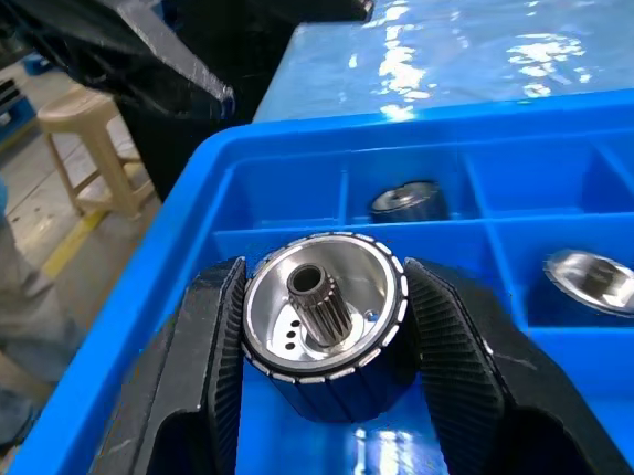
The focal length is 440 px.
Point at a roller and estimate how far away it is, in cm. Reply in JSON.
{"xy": [325, 324], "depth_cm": 8.6}
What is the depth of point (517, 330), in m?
0.068
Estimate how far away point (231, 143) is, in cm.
20.4
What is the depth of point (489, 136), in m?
0.183
